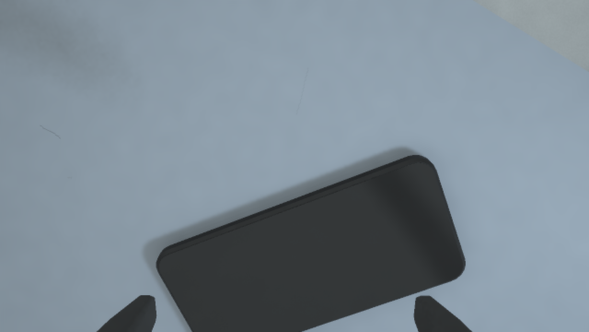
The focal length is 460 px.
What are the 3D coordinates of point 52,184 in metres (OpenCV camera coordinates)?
(-0.124, 0.010, 0.237)

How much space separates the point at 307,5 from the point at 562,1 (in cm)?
11.6

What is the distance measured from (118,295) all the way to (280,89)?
0.147 meters

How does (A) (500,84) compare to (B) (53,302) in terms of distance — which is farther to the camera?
(B) (53,302)

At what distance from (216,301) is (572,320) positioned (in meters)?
0.203

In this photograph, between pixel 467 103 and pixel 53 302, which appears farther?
pixel 53 302

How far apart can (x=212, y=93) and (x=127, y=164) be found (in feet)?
0.189

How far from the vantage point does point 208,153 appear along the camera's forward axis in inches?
9.10

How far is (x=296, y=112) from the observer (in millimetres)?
225

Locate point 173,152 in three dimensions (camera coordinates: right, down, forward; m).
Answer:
(-0.061, -0.007, 0.231)

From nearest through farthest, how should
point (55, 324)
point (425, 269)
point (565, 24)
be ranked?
point (565, 24)
point (425, 269)
point (55, 324)

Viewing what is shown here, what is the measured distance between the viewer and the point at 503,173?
23.5 cm

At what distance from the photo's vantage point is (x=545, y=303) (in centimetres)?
26.1

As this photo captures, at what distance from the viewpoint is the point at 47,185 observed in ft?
0.776

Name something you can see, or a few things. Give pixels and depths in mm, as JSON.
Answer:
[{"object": "phone", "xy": [318, 254], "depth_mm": 241}]

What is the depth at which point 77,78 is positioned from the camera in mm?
219

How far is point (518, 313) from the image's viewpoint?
0.862 ft

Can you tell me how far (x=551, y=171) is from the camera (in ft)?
0.771
